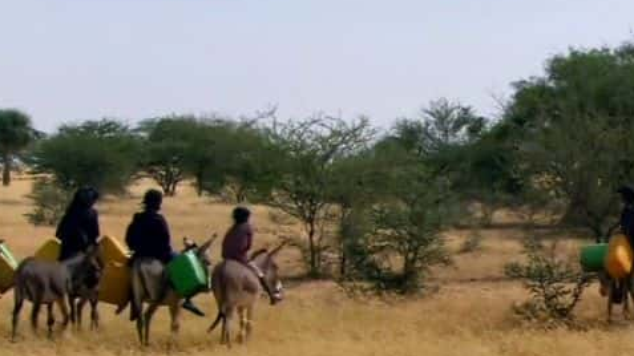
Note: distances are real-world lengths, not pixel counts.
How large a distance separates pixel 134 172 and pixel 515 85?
17.3 meters

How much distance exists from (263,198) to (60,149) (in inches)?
877

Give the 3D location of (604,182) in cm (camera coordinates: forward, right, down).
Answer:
(2681, 636, 10)

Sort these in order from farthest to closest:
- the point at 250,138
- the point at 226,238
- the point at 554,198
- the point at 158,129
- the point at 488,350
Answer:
the point at 158,129 → the point at 250,138 → the point at 554,198 → the point at 226,238 → the point at 488,350

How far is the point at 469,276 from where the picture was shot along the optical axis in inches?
1007

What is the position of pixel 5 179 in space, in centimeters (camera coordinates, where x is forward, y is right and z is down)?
(6769, -1700, 11)

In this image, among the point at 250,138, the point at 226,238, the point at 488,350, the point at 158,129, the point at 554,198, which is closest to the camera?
the point at 488,350

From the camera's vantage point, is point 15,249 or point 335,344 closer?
point 335,344

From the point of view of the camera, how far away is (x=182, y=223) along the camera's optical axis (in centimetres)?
3897

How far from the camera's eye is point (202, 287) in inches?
602

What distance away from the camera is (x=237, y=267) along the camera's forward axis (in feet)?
49.5

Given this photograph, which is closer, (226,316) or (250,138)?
(226,316)

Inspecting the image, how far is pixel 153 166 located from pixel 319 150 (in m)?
29.9

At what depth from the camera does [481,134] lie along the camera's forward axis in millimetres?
44383

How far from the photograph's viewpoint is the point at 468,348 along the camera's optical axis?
1327 cm

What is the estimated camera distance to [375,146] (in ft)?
92.0

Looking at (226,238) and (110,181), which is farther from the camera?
(110,181)

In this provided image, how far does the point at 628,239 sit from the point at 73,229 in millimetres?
7570

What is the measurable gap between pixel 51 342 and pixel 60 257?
5.76ft

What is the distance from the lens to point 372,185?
26302mm

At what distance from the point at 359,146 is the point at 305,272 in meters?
3.26

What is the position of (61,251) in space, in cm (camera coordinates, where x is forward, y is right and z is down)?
(1673, -345, 100)

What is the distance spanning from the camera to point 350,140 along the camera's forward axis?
27.9m
